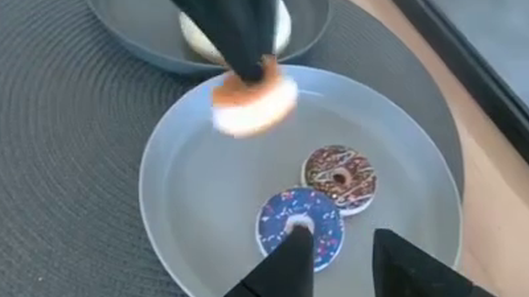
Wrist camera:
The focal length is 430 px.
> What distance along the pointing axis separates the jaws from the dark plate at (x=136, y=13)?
25.6 cm
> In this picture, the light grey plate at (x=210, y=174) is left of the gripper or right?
left
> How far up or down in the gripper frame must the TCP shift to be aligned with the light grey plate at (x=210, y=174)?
down 3.2 cm
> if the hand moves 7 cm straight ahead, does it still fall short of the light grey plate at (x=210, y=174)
yes
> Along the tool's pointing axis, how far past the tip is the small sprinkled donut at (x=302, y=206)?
12.8 cm
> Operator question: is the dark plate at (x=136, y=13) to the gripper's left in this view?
yes
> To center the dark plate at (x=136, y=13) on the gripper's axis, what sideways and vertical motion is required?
left 13.4 cm and up 6.3 cm
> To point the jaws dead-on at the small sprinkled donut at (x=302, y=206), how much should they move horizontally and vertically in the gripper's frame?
left 0.8 cm and down 4.1 cm
